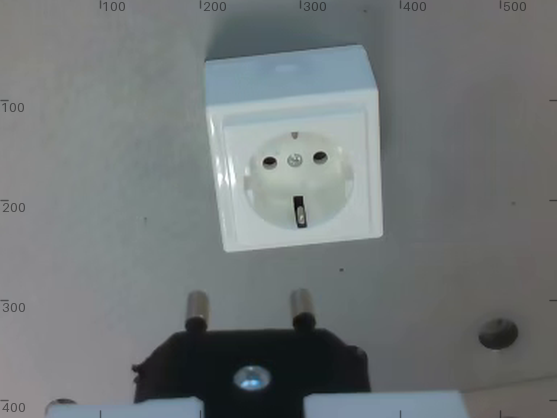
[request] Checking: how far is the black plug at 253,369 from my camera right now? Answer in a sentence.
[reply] The estimated depth of the black plug at 253,369 from the camera is 115 mm.
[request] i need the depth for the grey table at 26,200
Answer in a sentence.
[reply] The grey table at 26,200 lies at roughly 368 mm from the camera.
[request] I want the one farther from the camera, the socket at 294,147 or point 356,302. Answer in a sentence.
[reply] Checking the socket at 294,147 against point 356,302, the farther from the camera turns out to be point 356,302.
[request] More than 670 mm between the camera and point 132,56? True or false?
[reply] False.
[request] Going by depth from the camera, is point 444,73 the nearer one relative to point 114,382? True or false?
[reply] True.
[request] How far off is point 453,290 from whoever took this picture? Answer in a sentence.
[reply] Looking through the camera, point 453,290 is about 404 mm away.
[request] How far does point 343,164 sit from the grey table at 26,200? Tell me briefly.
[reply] Straight-line distance, the grey table at 26,200 to point 343,164: 139 mm.
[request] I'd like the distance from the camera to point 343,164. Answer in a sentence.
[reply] The depth at point 343,164 is 321 mm.
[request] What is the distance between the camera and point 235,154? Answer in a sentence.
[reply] Point 235,154 has a depth from the camera of 310 mm.
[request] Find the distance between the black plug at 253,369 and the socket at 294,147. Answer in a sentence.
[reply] The distance from the black plug at 253,369 to the socket at 294,147 is 213 mm.
